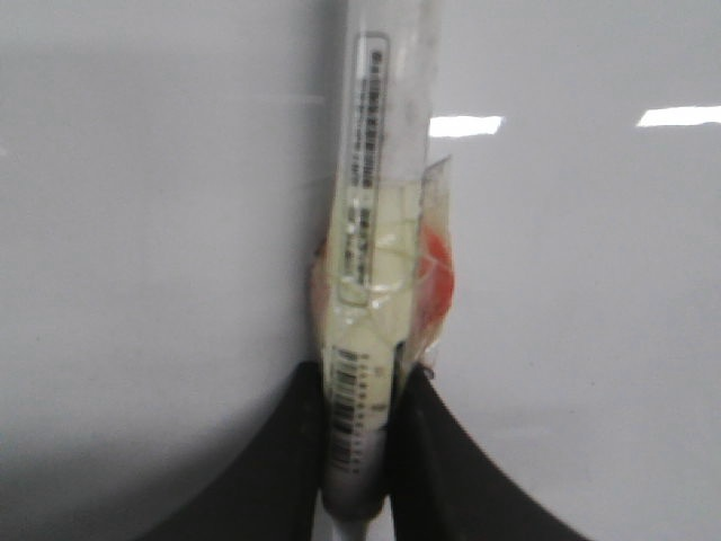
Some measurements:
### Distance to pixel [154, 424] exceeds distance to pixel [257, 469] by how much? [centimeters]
4.3cm

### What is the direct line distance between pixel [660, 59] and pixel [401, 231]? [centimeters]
7.3cm

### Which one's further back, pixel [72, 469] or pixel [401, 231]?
pixel [72, 469]

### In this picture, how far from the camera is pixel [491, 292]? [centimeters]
12.3cm

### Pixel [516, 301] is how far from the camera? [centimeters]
12.4cm

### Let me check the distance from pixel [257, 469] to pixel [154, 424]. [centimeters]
5.2cm

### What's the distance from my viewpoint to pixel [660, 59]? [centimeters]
11.9cm

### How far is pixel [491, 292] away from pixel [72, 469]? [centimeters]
9.6cm

